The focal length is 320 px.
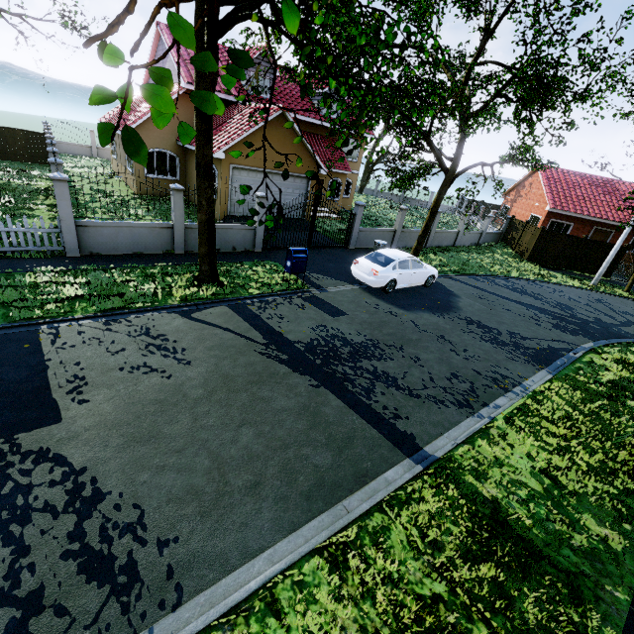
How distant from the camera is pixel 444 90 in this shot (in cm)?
1271

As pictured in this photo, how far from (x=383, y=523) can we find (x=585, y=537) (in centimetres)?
324

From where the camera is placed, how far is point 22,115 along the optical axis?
66625 mm

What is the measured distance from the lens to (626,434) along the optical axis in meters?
7.12

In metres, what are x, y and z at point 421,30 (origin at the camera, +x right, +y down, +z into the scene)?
(4.46, -12.24, 13.53)

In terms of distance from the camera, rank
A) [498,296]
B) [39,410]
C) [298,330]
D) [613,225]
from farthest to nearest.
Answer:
[613,225]
[498,296]
[298,330]
[39,410]

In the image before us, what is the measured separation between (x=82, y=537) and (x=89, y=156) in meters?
36.5

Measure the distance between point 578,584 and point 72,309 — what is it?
11048 millimetres

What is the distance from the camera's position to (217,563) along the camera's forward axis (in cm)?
388

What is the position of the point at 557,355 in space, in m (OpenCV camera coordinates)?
(8.21, 1.30, 10.84)

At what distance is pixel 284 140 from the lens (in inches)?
677

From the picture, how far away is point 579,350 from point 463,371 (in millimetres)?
6194

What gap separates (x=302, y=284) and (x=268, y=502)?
26.8 ft

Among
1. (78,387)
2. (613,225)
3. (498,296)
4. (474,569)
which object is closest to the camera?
(474,569)

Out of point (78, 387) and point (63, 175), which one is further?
point (63, 175)

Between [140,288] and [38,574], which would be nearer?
[38,574]

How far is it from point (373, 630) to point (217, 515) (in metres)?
2.29

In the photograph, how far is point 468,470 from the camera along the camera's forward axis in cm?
576

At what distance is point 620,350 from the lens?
39.2 feet

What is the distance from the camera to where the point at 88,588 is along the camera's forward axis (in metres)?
3.45

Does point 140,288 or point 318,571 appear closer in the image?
point 318,571

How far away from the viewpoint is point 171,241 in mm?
12133

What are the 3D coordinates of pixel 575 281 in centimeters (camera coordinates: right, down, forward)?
(1702, -232, 2091)
